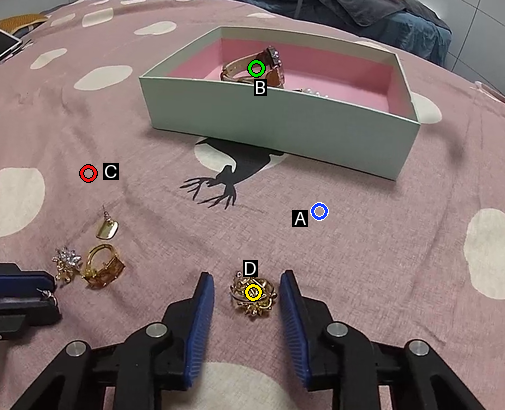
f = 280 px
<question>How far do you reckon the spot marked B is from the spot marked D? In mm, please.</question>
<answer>~246 millimetres</answer>
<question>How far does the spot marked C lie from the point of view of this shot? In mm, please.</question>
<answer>~170 millimetres</answer>
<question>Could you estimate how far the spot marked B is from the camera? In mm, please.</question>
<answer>~276 millimetres</answer>
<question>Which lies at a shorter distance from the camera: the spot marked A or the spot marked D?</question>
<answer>The spot marked D</answer>
